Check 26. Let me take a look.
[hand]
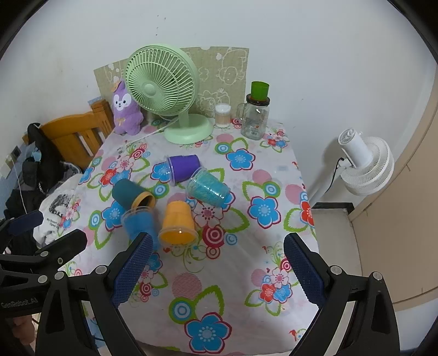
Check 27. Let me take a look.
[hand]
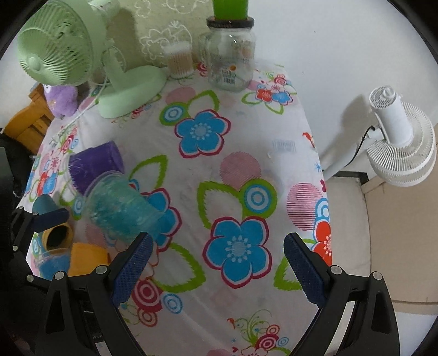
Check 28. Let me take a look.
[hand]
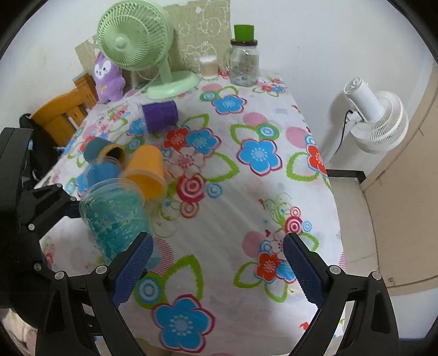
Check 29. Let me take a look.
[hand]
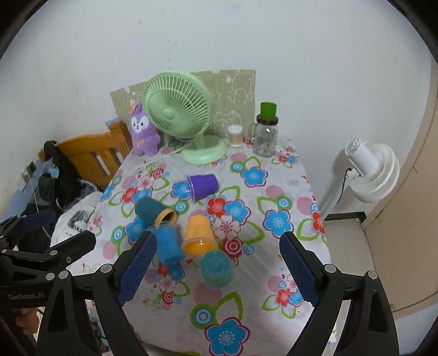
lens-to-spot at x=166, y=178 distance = 21.5 inches.
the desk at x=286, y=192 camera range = 18.2 inches.
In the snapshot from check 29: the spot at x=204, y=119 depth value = 16.7 inches.
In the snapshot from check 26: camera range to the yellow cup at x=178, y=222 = 11.5 inches.
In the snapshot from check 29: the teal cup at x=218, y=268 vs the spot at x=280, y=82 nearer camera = The teal cup at x=218, y=268.
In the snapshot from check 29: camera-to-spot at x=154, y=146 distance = 24.8 inches.
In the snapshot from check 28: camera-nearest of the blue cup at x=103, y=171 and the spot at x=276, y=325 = The spot at x=276, y=325.
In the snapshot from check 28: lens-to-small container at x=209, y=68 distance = 16.6 inches.
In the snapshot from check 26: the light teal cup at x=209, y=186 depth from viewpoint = 13.9 inches.
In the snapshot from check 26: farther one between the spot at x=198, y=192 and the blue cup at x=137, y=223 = The spot at x=198, y=192.
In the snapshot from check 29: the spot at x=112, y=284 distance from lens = 2.5 inches.
